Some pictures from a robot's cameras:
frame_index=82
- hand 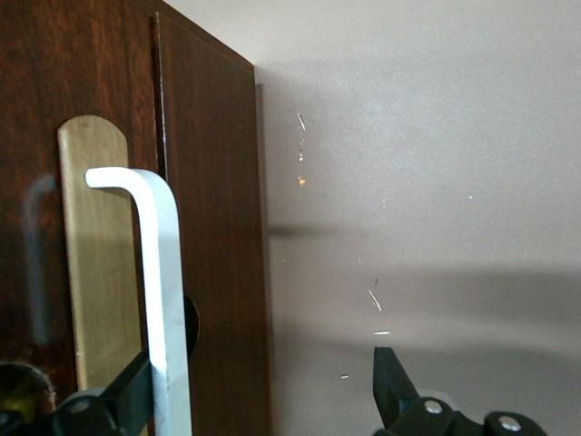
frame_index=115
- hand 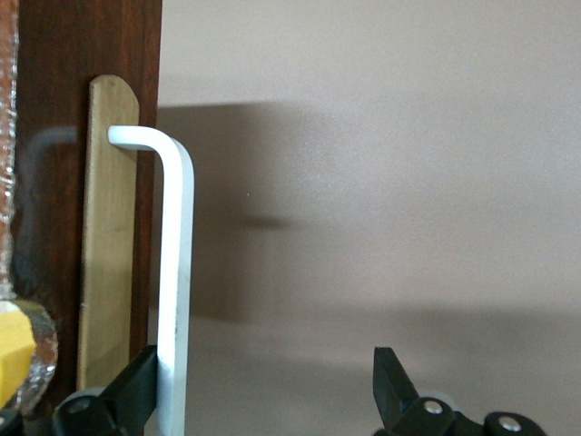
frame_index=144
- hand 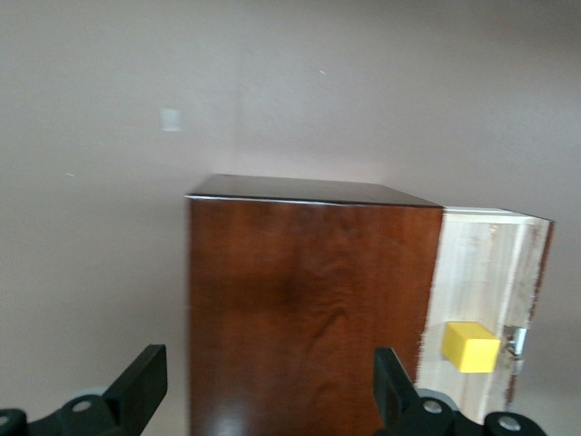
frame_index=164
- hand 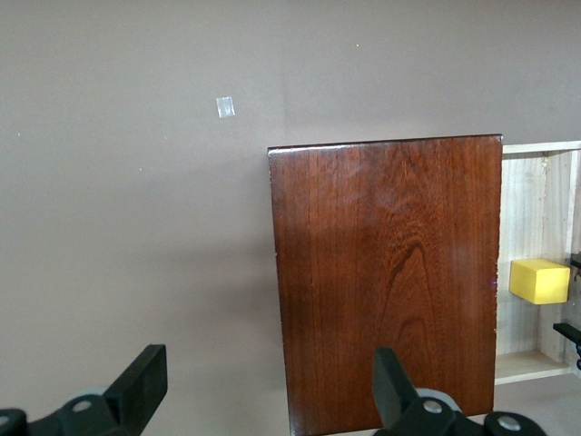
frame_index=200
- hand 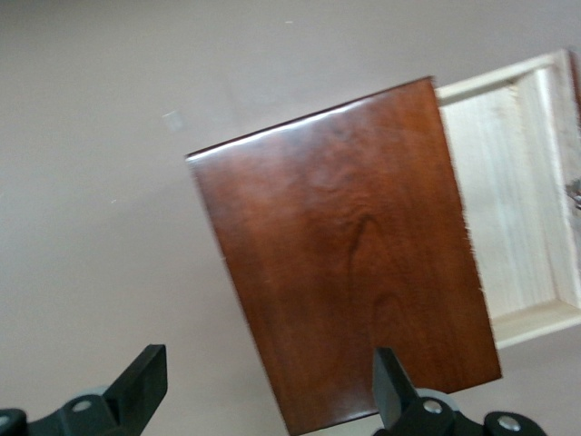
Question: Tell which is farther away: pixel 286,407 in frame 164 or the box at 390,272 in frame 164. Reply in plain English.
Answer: I think pixel 286,407 in frame 164.

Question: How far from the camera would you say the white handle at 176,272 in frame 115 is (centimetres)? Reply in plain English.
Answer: That's 13.2 cm.

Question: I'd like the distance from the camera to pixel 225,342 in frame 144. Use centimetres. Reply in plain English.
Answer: Maybe 36.1 cm.

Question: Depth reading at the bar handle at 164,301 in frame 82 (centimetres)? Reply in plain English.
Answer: Somewhere near 13.0 cm.

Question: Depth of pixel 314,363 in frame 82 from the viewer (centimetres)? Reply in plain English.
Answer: 27.5 cm from the camera.

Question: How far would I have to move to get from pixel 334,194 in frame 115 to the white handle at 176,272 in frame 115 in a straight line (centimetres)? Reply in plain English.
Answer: Approximately 16.0 cm.

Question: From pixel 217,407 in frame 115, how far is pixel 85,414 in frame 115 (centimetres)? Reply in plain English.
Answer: Approximately 20.7 cm.

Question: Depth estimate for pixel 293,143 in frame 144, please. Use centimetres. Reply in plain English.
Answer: The camera is 53.1 cm from pixel 293,143 in frame 144.

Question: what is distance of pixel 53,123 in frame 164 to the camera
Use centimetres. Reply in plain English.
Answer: Pixel 53,123 in frame 164 sits about 53.1 cm away.

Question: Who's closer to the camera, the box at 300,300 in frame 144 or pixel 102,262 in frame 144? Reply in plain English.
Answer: The box at 300,300 in frame 144 is the nearer one.

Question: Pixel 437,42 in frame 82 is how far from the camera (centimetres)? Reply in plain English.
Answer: Around 22.5 cm.

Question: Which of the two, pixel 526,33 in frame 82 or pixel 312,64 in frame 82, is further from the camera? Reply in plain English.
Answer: Farther: pixel 312,64 in frame 82

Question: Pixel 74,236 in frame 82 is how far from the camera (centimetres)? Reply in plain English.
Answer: Close to 13.1 cm.

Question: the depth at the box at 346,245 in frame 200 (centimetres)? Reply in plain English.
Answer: Looks like 36.9 cm.

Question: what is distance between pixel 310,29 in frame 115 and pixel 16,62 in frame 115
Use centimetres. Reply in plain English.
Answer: About 21.3 cm, straight-line.

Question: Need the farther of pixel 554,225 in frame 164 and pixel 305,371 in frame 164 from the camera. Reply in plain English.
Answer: Pixel 554,225 in frame 164 sits farther back.

